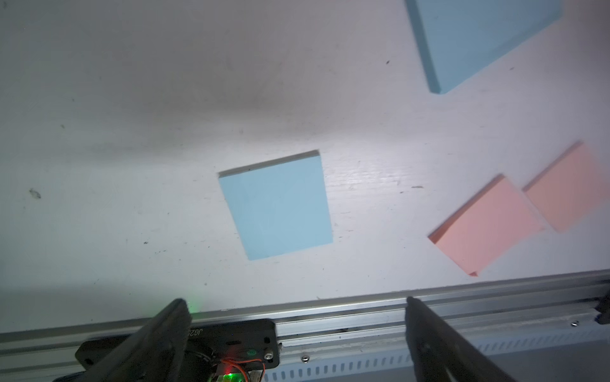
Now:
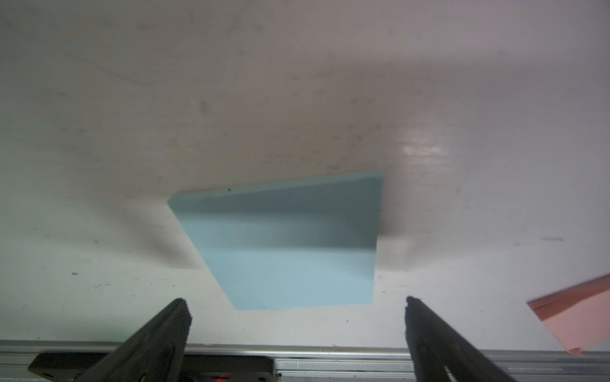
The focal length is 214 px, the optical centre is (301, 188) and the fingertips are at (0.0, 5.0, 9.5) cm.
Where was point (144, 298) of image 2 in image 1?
[186, 261]
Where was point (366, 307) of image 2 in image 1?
[332, 251]
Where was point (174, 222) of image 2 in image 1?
[218, 194]
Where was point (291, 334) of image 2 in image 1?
[287, 288]
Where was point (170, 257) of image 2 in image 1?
[211, 222]
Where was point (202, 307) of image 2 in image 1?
[225, 267]
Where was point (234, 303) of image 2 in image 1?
[249, 254]
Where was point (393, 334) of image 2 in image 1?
[357, 279]
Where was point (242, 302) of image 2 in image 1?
[254, 252]
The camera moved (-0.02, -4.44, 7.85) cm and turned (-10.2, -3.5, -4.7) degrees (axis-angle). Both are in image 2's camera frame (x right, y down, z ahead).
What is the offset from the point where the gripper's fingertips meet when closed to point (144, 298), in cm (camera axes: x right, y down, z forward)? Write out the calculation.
Same point in image 1: (186, 261)
Lens distortion: small
Corrected for the turn = (186, 261) rotated by (10.2, 3.5, 4.7) degrees = (203, 211)
Shift in y = 211 - 298 = -87 px
Pixels from centre = 211 - 188 = 23 px
Depth = (focal length × move down - pixels from centre × move ahead) / shift = (214 × (-4.44) - 23 × 7.85) / (-87) = (-950.16 - 180.55) / (-87) = -1130.71 / (-87) = 13.0 cm
Right of the camera ≈ -9.6 cm
Down from the camera ≈ 6.2 cm
Offset = (right, down, depth) - fingertips = (-9.6, 6.2, 13.0) - (0.0, 5.0, 9.5) = (-9.6, 1.2, 3.5) cm
Would closing now pinch that exact spot? no
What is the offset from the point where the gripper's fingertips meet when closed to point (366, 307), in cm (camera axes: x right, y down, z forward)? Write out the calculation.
Same point in image 1: (332, 251)
Lens distortion: small
Corrected for the turn = (332, 251) rotated by (10.2, 3.5, 4.7) degrees = (341, 214)
Shift in y = 214 - 307 = -93 px
Pixels from centre = 214 - 188 = 26 px
Depth = (focal length × move down - pixels from centre × move ahead) / shift = (214 × (-4.44) - 26 × 7.85) / (-93) = (-950.16 - 204.1) / (-93) = -1154.26 / (-93) = 12.4 cm
Right of the camera ≈ 3.7 cm
Down from the camera ≈ 6.4 cm
Offset = (right, down, depth) - fingertips = (3.7, 6.4, 12.4) - (0.0, 5.0, 9.5) = (3.7, 1.4, 2.9) cm
Would closing now pinch that exact spot? no
